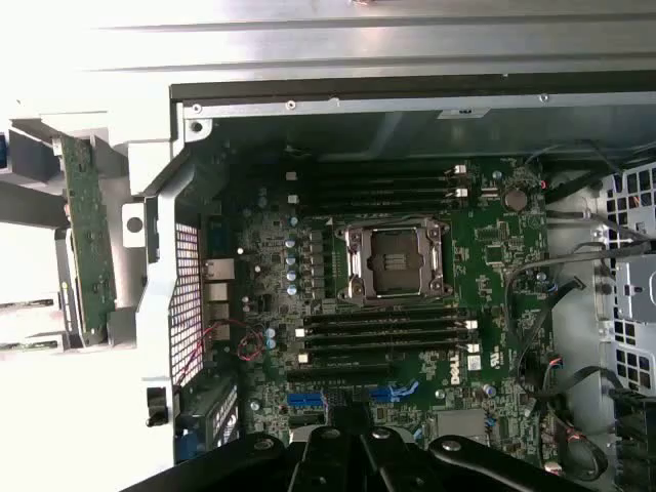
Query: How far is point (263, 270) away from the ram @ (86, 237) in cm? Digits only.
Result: 14.2
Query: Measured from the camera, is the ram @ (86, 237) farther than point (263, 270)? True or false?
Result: False
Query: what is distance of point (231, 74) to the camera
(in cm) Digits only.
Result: 38.1
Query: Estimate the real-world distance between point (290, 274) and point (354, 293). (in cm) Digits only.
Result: 5.8
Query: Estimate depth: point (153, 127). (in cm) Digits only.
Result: 21.0
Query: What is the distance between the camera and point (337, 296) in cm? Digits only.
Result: 36.0
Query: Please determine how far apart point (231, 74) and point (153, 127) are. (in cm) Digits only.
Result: 19.9
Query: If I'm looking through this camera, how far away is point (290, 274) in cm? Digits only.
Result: 35.2
